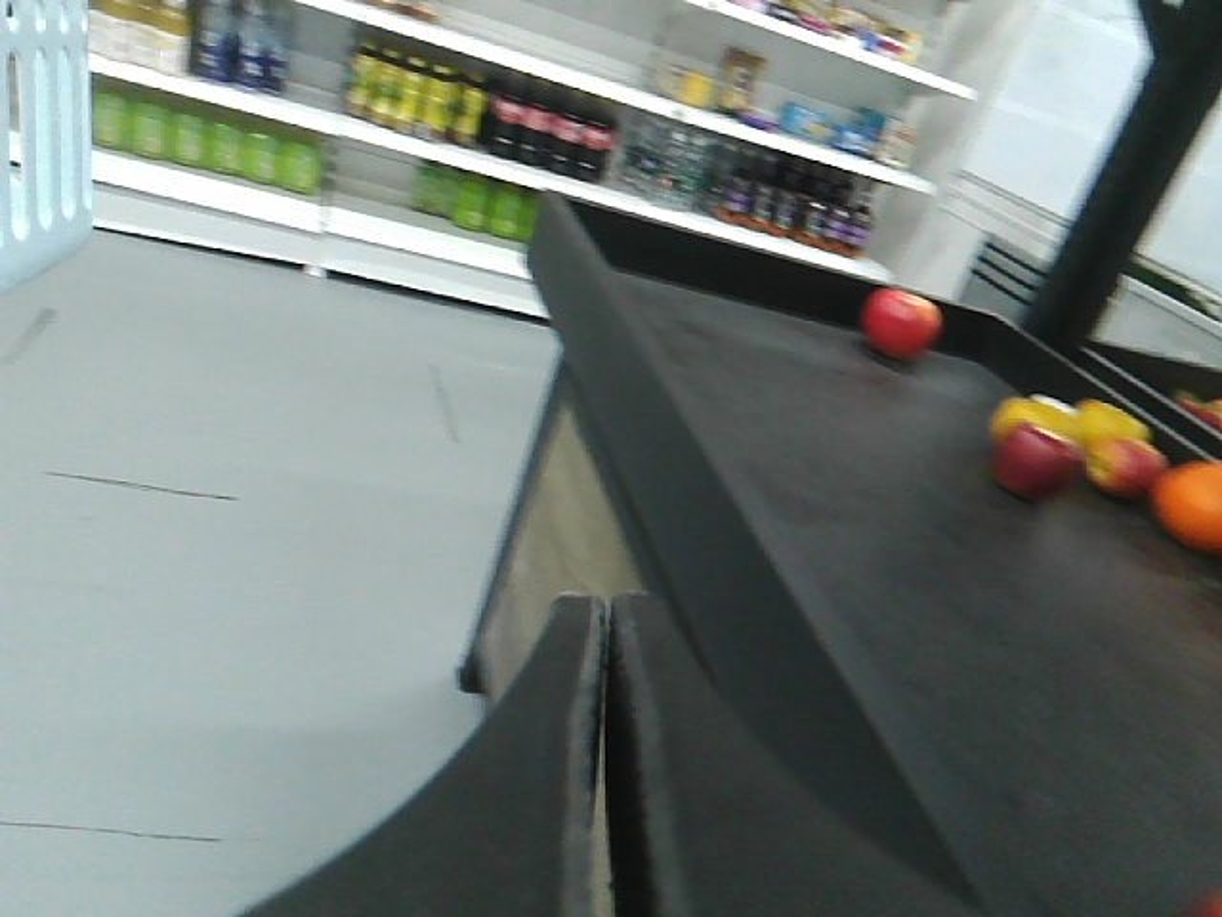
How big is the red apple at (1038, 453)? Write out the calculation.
True size ≈ 6.9 cm
Opposite edges: (1023, 495), (1047, 431)
Size in pixels = sqrt((1047 - 1023)^2 + (495 - 431)^2) = 68 px
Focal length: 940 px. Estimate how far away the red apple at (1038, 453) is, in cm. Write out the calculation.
Distance from the camera = focal length * true size / size in pixels = 940 * 6.9 / 68 = 95.4 cm
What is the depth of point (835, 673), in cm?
48.4
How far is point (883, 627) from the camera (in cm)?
66.6
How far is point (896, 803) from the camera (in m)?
0.43
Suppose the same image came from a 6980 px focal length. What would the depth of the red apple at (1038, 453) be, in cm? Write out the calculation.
Distance from the camera = focal length * true size / size in pixels = 6980 * 6.9 / 68 = 708.3 cm
